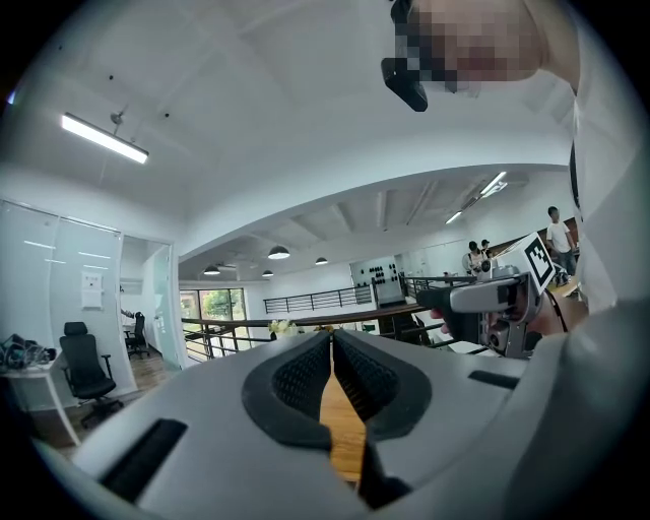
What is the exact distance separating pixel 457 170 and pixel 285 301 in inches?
332.62

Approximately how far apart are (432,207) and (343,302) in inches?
233.97

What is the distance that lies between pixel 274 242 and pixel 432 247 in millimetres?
7368

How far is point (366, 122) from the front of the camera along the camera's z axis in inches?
56.18

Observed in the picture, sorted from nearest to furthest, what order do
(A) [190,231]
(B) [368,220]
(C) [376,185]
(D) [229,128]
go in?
(C) [376,185]
(D) [229,128]
(A) [190,231]
(B) [368,220]

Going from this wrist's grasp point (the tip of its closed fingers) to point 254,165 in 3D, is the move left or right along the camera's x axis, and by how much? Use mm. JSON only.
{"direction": "left", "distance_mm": 1014}

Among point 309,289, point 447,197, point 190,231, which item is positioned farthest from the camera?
point 309,289

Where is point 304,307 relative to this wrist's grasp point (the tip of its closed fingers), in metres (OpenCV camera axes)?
(-1.135, 2.603, 7.710)

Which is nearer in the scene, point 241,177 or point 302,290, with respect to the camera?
point 241,177

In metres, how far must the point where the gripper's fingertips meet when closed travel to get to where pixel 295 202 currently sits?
1.628

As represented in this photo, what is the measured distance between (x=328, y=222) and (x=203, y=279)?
524.0 cm

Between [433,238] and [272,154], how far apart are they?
24.873ft

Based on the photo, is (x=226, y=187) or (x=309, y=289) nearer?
(x=226, y=187)

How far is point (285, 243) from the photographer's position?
6.736 metres

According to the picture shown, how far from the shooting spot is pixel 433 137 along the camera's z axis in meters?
1.206

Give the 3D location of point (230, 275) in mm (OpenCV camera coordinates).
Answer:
(-3866, 757, 5596)

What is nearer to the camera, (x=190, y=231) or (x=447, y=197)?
(x=190, y=231)

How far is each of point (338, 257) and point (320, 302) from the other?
2.514 meters

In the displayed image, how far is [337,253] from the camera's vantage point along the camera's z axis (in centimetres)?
765.0

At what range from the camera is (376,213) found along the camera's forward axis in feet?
18.879

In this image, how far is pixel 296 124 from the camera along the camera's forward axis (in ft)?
5.584

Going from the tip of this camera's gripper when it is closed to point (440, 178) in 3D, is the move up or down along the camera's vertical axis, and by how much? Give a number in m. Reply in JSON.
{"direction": "up", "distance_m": 0.885}

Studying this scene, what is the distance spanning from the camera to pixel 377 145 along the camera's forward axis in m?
1.372

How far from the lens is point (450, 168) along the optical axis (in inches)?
45.00

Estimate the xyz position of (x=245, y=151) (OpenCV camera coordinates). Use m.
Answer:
(-1.264, -1.664, 1.970)

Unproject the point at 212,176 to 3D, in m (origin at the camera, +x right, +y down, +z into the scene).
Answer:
(-2.003, -1.442, 2.171)

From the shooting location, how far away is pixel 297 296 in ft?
26.226
